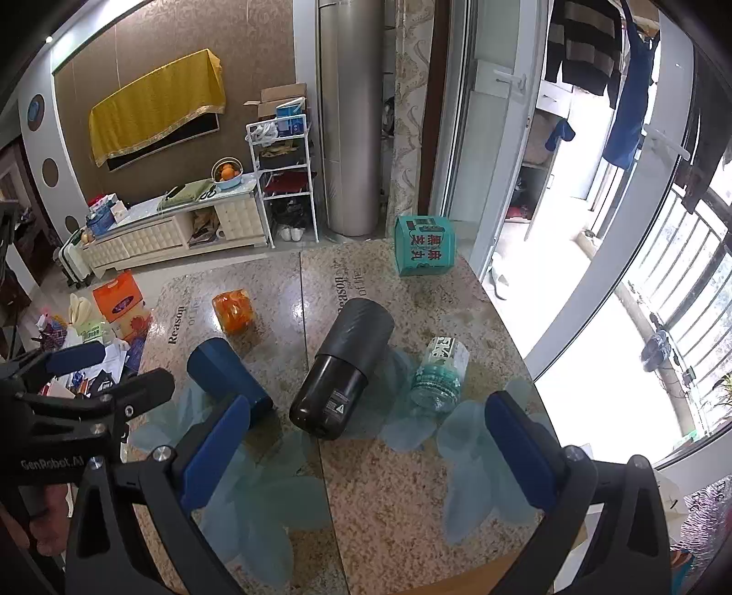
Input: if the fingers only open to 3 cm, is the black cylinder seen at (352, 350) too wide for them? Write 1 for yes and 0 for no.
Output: 1
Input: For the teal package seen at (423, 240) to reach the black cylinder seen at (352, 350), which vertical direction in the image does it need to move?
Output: down
